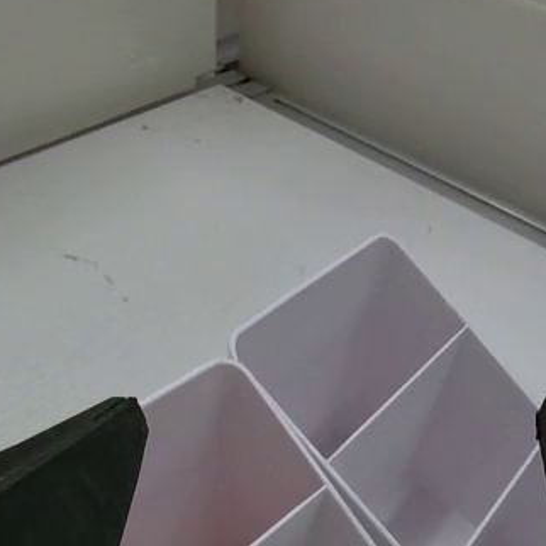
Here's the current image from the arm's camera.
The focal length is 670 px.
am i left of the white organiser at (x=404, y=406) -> yes
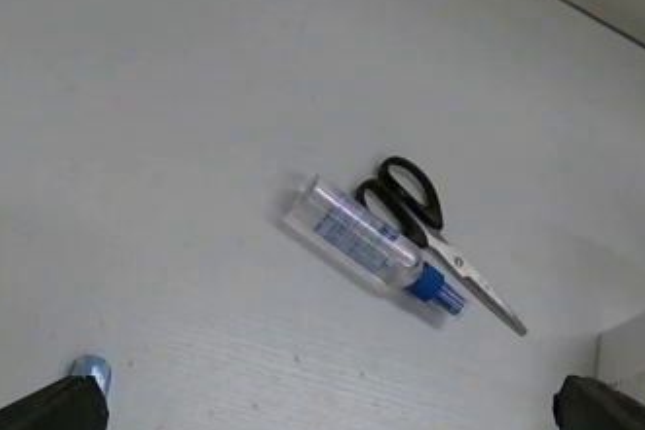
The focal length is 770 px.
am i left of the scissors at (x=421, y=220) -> yes
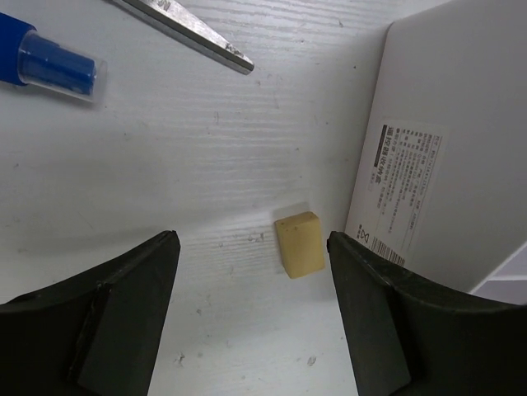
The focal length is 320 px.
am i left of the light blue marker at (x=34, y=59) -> no
